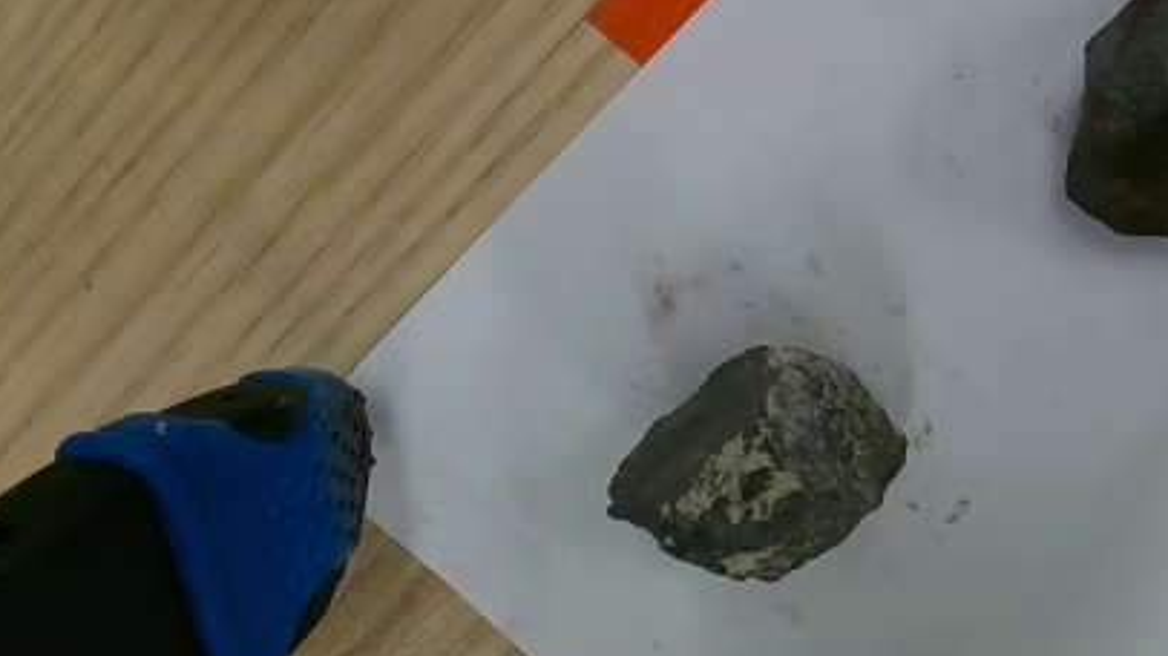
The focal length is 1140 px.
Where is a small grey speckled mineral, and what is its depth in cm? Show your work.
Location: (775, 458)
Edge pixels: (692, 398), (824, 551)
Size in the image = √((824 - 692)² + (551 - 398)²) = 202 px
Physical size ≈ 1.9 cm
Distance from the camera = focal length · physical size / size in the image = 1140 · 1.9 / 202 = 10.7 cm
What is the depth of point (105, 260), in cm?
11.7
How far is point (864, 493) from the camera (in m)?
0.105
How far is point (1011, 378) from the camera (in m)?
0.116
